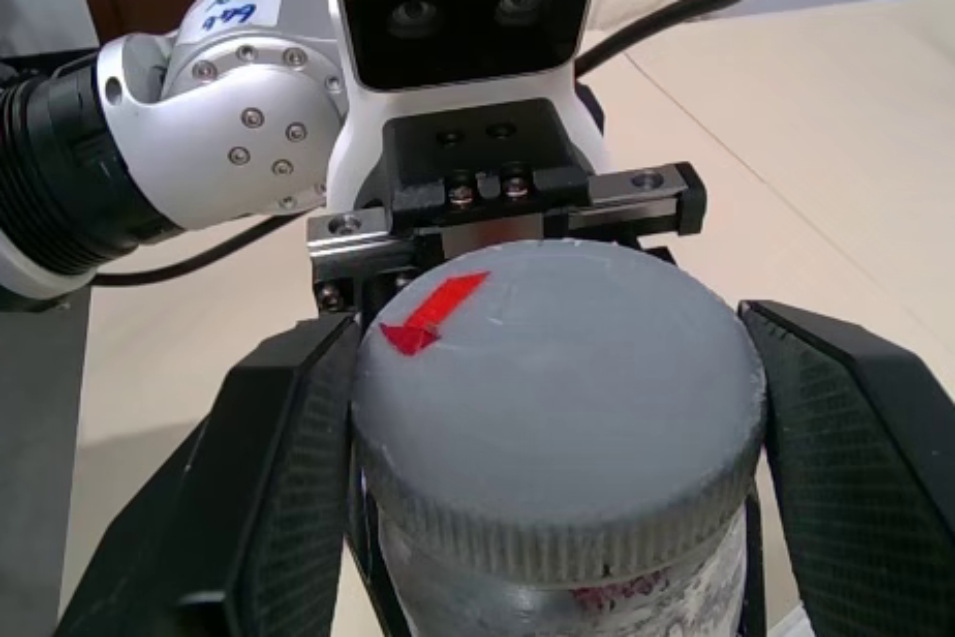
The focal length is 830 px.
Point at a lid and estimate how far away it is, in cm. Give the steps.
Position in the image: (559, 400)
Edge pixels: (354, 412), (761, 412)
Apparent size = 761 − 354 = 407 px
Real size ≈ 4.5 cm
Distance = focal length × real size / apparent size = 830 × 4.5 / 407 = 9.2 cm
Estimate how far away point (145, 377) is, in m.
0.365
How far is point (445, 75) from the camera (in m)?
0.149
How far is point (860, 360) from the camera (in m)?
0.077
